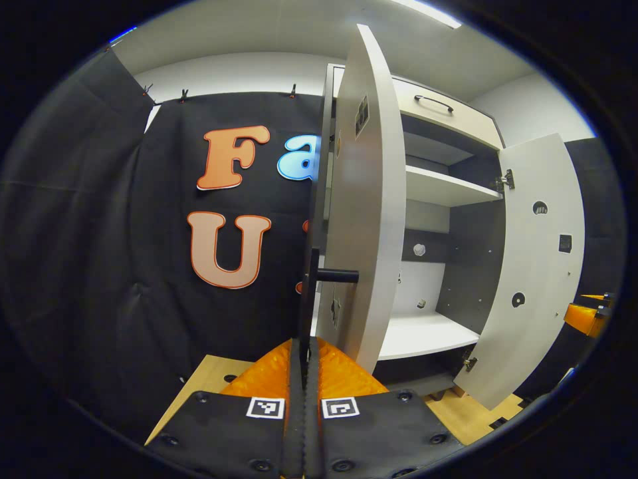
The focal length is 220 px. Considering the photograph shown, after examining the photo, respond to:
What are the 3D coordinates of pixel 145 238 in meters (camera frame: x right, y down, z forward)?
(-0.683, -0.008, 0.638)

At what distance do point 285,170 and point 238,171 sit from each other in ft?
0.593

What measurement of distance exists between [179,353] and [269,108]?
136.1 centimetres

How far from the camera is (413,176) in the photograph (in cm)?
41.6

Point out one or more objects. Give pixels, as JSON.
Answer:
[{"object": "handle", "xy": [309, 292]}]

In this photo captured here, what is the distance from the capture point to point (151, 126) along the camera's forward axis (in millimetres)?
607

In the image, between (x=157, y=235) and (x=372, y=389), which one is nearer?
(x=372, y=389)

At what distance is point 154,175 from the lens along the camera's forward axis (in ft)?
2.121

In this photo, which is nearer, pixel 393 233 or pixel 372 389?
pixel 372 389

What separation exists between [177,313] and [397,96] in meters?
1.175

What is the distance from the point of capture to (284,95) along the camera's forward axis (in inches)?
30.57

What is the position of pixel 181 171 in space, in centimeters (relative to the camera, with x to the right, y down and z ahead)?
(-55.7, -32.1, 70.1)

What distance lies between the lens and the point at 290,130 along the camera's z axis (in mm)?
769

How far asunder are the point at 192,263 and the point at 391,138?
0.840 metres

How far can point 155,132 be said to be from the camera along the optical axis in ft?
2.048

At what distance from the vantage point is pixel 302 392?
0.074 m

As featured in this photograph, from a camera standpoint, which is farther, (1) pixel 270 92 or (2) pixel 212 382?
(1) pixel 270 92

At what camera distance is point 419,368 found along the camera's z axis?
1.845ft
